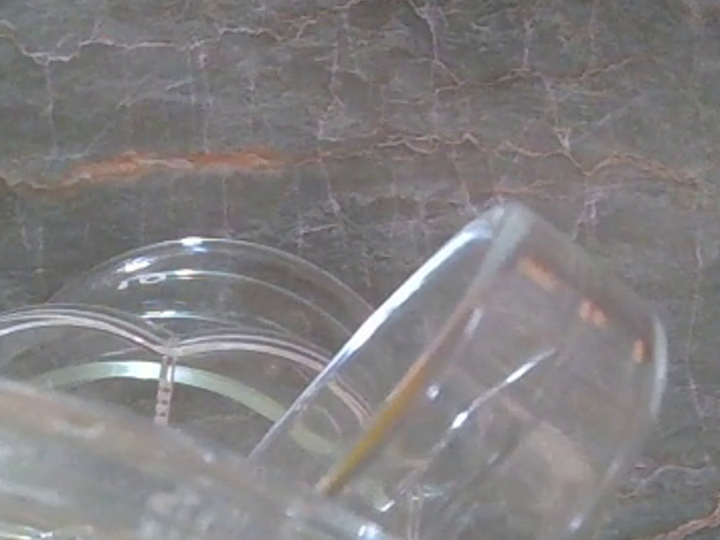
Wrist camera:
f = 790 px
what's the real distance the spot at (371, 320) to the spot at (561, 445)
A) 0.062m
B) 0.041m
A)
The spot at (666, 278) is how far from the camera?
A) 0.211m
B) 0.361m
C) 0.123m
A)
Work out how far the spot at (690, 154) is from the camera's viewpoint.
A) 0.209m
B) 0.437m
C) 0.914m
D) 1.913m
A)
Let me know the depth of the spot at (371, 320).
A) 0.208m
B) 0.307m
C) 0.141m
A)
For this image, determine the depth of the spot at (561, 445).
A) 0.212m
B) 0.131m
A)
